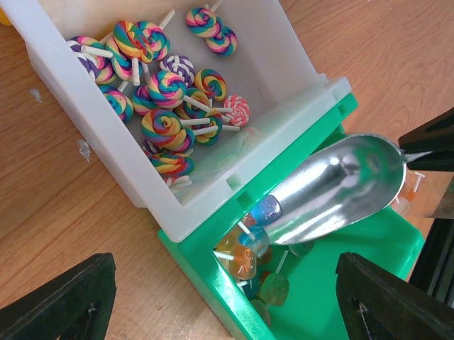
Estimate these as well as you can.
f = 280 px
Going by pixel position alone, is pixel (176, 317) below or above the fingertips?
Below
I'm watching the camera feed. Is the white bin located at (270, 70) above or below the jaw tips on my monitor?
Above
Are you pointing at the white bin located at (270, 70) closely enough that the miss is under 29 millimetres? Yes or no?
No
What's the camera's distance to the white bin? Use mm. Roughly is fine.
226
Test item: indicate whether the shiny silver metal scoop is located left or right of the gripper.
right
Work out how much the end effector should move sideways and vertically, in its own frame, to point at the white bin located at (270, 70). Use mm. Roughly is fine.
right by 36 and up by 51
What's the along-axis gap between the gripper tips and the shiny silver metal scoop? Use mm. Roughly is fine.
97
